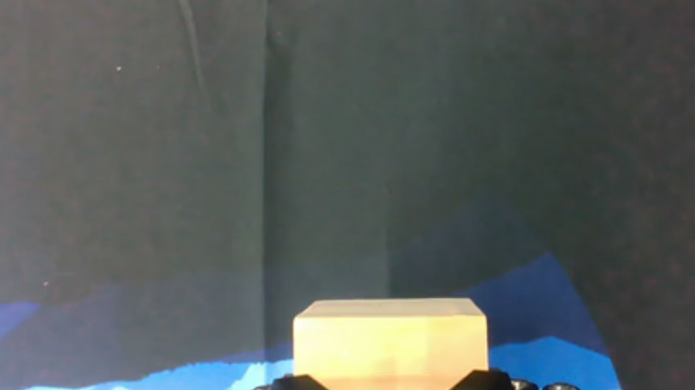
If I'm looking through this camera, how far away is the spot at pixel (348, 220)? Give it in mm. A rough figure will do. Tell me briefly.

Depth: 329 mm.

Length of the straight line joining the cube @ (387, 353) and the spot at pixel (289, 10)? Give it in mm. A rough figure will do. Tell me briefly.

Looks like 218 mm.

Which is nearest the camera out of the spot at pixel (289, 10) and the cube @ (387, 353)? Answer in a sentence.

The cube @ (387, 353) is nearer the lens.

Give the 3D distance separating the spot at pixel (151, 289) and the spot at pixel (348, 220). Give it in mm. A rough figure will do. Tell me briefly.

Straight line: 92 mm.

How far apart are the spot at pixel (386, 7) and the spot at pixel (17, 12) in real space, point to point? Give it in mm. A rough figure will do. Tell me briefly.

About 171 mm, straight-line.

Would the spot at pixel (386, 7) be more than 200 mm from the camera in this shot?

yes

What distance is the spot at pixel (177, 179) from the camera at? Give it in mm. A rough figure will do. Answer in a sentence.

That's 340 mm.

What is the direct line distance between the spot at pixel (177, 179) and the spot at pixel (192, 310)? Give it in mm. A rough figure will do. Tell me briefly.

About 59 mm.

